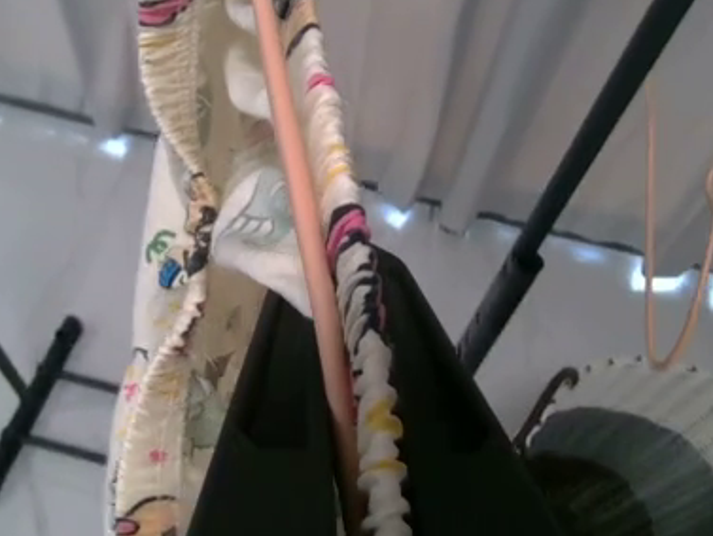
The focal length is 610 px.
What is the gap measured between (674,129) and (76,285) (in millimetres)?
1318

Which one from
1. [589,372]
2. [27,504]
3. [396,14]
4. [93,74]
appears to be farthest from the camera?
[93,74]

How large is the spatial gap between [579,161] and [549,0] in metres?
0.73

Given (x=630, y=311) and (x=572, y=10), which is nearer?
(x=572, y=10)

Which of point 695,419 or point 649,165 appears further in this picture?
point 649,165

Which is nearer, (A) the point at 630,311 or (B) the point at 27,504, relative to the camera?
(B) the point at 27,504

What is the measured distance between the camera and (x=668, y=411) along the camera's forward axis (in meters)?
0.96

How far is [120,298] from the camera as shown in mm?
1326

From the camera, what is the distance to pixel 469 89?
1314 millimetres

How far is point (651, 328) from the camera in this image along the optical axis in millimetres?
1453

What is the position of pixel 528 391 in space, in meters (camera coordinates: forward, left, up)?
(1.351, -0.362, -0.263)

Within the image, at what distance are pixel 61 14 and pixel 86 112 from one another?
11.83 inches

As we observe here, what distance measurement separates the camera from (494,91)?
125.1cm

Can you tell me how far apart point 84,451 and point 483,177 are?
1.01 metres

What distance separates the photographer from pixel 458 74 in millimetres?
1297

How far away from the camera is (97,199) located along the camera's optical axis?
4.838 feet

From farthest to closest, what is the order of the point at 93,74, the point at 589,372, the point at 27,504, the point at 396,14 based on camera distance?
the point at 93,74, the point at 396,14, the point at 27,504, the point at 589,372

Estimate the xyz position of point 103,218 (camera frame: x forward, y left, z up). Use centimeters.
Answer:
(144.7, 62.3, 12.1)

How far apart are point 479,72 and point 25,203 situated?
1102 millimetres

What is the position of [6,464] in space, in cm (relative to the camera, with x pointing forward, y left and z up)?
(106.4, 65.1, -36.8)

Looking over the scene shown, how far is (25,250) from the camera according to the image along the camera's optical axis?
4.464 ft

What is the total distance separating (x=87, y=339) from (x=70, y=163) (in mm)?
534

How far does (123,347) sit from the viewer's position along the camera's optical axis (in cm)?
125.2
